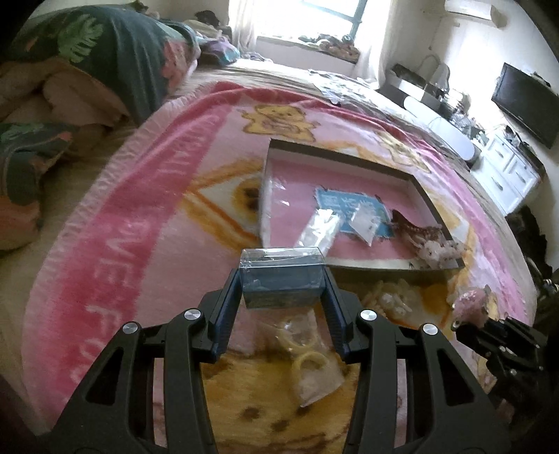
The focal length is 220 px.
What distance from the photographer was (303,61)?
212.1 cm

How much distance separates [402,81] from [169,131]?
2.722m

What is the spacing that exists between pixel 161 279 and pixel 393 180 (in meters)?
0.421

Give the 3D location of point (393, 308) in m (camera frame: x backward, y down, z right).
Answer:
(-0.194, 0.091, 0.122)

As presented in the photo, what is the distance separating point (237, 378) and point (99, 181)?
31.6 centimetres

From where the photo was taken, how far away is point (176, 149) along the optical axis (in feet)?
1.087

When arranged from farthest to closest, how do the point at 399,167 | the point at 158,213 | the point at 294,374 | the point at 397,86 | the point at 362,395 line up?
the point at 397,86 → the point at 399,167 → the point at 158,213 → the point at 294,374 → the point at 362,395

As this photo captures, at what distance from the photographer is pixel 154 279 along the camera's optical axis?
18.0 cm

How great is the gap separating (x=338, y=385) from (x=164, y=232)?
0.236 m

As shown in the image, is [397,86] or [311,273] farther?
[397,86]

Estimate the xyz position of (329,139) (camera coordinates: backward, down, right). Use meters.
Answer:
(-0.463, -0.193, 0.116)

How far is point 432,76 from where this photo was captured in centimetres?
192.4

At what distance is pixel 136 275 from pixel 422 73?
351.9 centimetres

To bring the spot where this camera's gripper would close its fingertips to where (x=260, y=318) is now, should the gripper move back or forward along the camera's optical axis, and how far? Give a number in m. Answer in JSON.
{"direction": "forward", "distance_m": 0.048}

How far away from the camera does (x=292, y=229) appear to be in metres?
0.258

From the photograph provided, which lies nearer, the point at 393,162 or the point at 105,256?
the point at 105,256

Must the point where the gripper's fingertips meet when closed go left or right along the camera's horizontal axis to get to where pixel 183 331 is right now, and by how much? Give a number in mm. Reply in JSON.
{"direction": "left", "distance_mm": 34}

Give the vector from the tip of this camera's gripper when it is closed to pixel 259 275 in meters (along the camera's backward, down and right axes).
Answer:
(0.028, -0.009, -0.009)

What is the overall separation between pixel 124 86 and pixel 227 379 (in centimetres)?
44.8

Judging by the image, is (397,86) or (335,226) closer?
(335,226)

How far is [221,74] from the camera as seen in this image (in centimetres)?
79.7

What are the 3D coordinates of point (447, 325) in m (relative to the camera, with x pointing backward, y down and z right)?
(-0.198, 0.137, 0.225)

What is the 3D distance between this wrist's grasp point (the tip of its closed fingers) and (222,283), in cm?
8.7

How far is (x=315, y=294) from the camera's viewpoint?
104mm

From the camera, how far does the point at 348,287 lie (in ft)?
0.691

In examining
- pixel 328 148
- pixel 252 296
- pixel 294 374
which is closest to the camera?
pixel 252 296

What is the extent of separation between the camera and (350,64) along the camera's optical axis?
2125 mm
